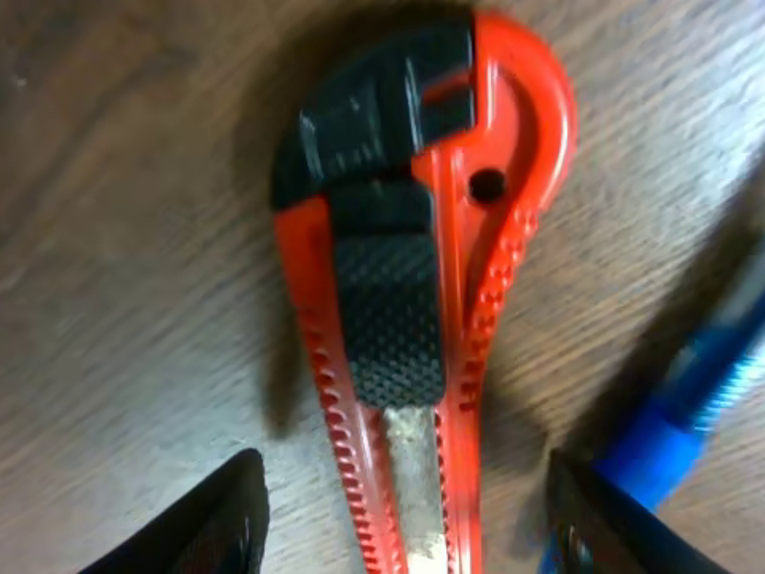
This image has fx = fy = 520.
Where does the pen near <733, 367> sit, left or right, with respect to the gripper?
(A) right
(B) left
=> A
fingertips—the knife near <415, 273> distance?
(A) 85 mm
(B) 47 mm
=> B
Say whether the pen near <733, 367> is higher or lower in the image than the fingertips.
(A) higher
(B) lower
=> A
